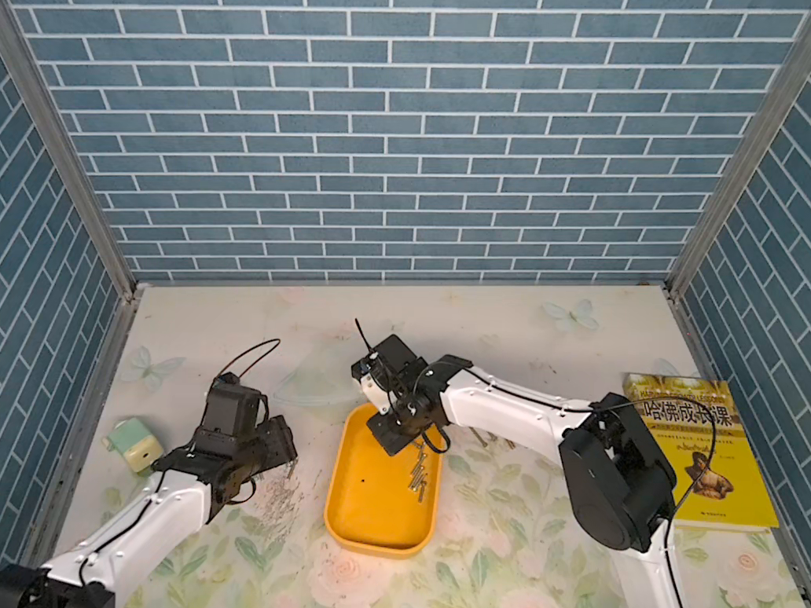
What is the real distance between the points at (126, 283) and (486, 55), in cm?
85.4
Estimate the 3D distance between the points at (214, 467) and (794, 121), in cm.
103.4
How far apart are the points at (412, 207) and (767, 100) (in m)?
0.616
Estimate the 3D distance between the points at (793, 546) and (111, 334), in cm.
130.2
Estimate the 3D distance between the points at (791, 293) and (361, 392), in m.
0.715
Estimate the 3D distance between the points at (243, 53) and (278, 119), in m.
0.118
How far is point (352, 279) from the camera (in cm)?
127.3
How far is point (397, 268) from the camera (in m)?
1.248
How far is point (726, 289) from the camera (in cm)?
111.6
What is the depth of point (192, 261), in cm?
122.7
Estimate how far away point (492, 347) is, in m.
1.120
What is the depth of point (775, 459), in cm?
97.5
